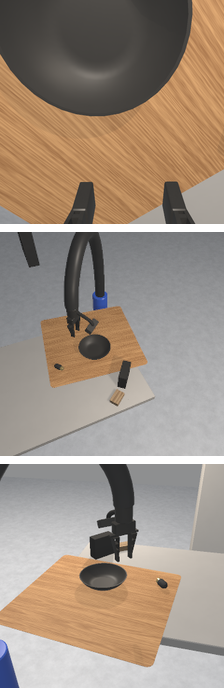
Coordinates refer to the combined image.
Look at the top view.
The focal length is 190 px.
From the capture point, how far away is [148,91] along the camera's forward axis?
16.5 centimetres

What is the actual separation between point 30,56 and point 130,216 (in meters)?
0.26

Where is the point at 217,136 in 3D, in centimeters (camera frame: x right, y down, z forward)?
(12.7, 2.9, 21.6)

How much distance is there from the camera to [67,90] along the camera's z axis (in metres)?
0.18

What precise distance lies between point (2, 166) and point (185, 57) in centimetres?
26.1

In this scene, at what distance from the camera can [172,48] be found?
153 millimetres

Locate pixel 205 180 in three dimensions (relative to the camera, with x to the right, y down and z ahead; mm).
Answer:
(128, 94, 247)

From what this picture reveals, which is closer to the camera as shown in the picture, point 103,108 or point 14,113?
point 103,108

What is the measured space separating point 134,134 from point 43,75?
0.383 ft

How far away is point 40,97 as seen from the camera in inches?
6.73

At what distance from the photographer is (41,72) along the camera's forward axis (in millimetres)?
177

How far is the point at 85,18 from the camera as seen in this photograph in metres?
0.17

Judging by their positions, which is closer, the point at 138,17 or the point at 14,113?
the point at 138,17

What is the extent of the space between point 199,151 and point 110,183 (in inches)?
4.91

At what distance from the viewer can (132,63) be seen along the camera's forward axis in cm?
18.0

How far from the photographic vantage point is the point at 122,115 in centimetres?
21.3
